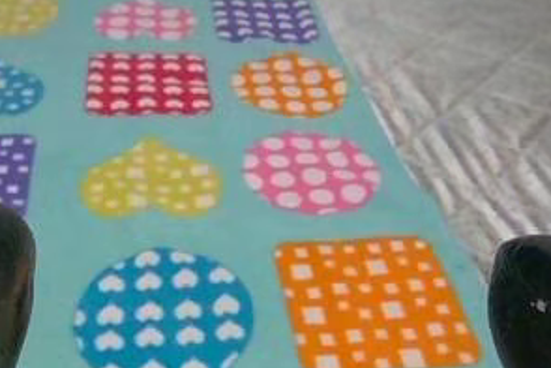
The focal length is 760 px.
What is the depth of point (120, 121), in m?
0.776
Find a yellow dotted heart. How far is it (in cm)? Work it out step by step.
Pixel: (152, 175)
Opposite edges: (84, 179), (219, 176)
Span in the image = sqrt((219 - 84)^2 + (179 - 176)^2) = 135 px
Real span ≈ 12.4 cm
Distance = focal length * real span / span in the image = 760 * 12.4 / 135 = 69.8 cm
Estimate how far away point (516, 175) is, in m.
0.750
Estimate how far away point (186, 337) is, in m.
0.557
